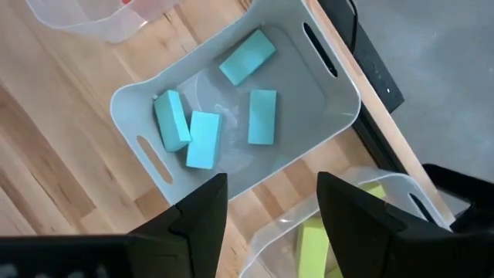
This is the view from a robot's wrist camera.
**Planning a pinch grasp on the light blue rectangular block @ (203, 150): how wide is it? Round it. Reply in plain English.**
About 0.03 metres, judging by the image.

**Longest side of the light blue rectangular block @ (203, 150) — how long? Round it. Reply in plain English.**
Approximately 0.06 metres.

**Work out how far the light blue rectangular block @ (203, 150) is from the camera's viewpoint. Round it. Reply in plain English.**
Somewhere near 0.27 metres.

